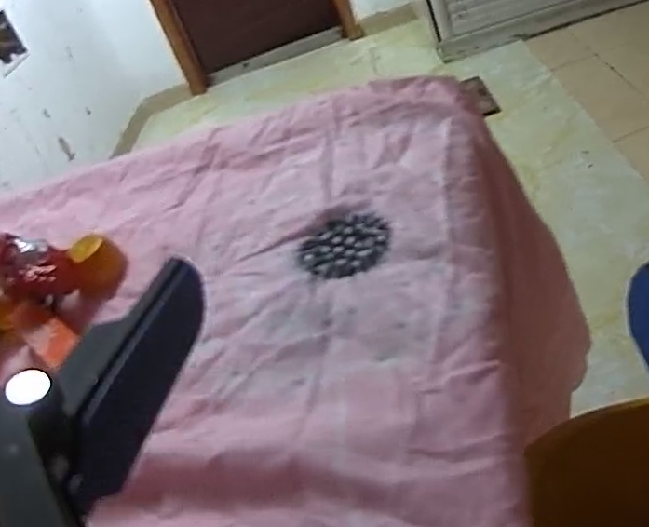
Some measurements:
Prompt: Quick one: depth of the point at [603, 214] (feet)? No need to be exact.
Response: 4

Prompt: If I'm looking through this camera, how far away is the point at [641, 171] (feet)? No need to be exact.
Response: 4

Prompt: For my depth test, please say which of the point at [646, 240] and the point at [21, 407] is the farther object.
Response: point at [646, 240]

Prompt: Need depth of the point at [622, 155] from the camera. Give it in feet. No need to be exact.
Response: 4

Prompt: Looking from the camera, how much further away is the point at [565, 164] than the point at [134, 400] (feet)? No need to be exact.
Response: 4

